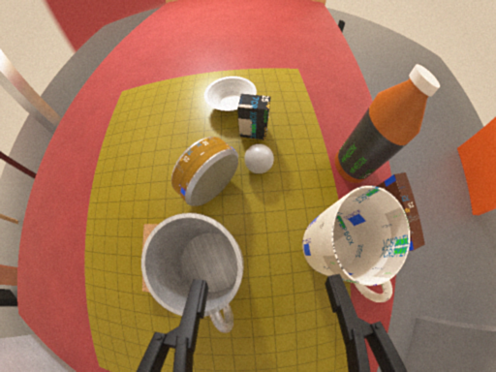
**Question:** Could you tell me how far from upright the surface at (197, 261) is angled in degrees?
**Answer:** 90

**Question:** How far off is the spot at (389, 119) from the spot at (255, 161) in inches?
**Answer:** 6.5

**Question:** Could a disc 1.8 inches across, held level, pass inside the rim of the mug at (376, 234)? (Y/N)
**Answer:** Y

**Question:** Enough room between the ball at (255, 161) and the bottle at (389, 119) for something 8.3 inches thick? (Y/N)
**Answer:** N

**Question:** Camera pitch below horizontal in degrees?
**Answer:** 70

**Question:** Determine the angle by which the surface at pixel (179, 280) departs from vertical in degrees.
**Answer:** 2

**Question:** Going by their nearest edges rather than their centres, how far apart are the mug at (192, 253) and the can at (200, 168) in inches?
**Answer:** 1.0

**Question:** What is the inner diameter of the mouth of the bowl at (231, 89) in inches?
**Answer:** 3.1

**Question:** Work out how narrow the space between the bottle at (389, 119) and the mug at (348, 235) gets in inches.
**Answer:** 2.1

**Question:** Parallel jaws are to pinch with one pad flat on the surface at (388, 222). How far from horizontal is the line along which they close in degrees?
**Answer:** 1

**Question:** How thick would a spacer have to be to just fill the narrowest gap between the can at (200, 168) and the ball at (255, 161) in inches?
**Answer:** 0.4

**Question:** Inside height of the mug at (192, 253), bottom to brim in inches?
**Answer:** 3.6

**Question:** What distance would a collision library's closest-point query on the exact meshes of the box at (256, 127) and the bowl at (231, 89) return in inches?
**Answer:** 0.4

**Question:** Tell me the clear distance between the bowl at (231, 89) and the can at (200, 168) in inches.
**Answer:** 2.8

